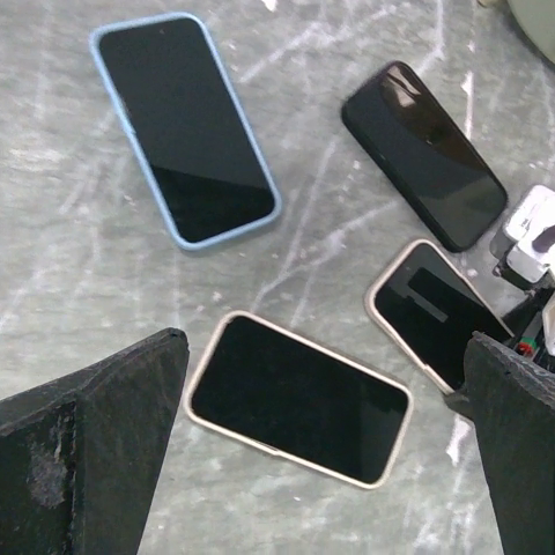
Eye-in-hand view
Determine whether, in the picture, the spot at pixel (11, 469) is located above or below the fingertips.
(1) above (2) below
2
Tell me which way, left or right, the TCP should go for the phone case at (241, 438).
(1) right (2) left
2
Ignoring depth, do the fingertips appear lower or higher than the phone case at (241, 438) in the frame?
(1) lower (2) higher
2
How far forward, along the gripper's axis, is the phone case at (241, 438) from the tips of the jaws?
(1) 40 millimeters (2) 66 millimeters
1
